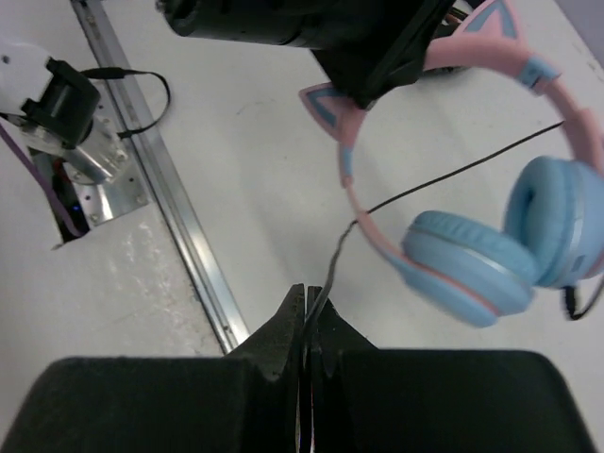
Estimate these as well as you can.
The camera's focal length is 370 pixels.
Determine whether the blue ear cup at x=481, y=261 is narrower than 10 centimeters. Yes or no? Yes.
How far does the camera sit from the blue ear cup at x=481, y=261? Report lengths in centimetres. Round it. The blue ear cup at x=481, y=261 has a depth from the camera of 23 centimeters.
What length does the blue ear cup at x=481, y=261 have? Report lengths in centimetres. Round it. The physical length of the blue ear cup at x=481, y=261 comes to roughly 9 centimeters.
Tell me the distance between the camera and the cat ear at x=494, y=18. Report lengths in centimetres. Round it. Measured from the camera, the cat ear at x=494, y=18 is 26 centimeters away.
